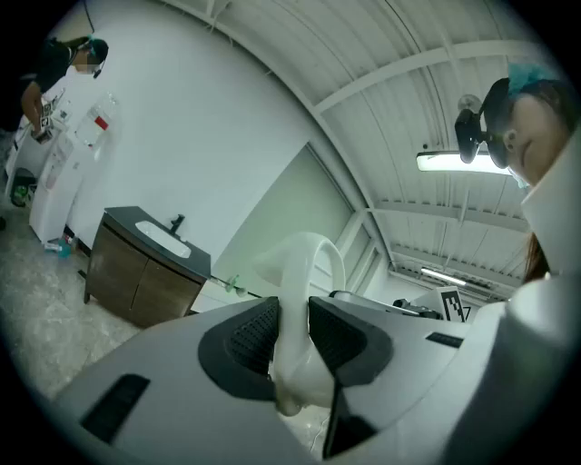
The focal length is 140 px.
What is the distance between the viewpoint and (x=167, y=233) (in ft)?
2.957

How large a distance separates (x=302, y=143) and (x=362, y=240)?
8.136ft

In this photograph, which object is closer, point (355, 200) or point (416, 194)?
point (416, 194)

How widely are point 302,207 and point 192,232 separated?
1382 mm

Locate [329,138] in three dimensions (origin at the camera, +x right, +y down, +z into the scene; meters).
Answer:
(0.520, -1.243, 1.588)

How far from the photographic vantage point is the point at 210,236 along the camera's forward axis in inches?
46.39

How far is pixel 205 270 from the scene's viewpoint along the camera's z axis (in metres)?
0.860

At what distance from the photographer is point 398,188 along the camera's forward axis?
1.801m

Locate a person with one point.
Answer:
(51, 85)

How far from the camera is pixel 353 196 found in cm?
223.4

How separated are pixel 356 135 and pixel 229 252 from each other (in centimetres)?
217.7

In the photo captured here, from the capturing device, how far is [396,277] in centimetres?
417.3

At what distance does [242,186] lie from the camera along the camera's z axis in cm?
126.1

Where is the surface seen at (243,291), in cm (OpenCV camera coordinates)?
(-57.3, 72.4, 153.9)

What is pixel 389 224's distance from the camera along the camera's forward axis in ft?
8.946

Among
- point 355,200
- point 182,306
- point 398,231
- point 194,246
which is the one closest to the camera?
point 182,306

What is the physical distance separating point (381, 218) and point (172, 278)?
11.049 feet

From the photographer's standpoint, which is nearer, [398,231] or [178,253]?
[178,253]
